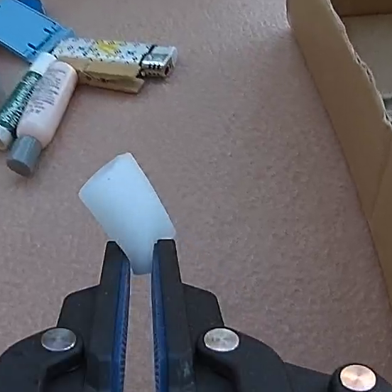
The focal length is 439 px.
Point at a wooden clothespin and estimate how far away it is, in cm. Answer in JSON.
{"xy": [101, 74], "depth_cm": 25.5}
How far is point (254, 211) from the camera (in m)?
0.189
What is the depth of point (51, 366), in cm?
6.8
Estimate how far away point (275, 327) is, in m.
0.154
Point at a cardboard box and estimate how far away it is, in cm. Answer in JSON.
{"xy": [372, 138], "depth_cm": 14.7}
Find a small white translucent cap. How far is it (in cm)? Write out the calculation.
Pixel: (127, 209)
Endpoints: (105, 234), (158, 196)
Span in the image = sqrt((158 - 105)^2 + (234 - 196)^2) = 65 px
Actual span ≈ 1.8 cm
Depth = focal length * actual span / span in the image = 439 * 1.8 / 65 = 12.2 cm
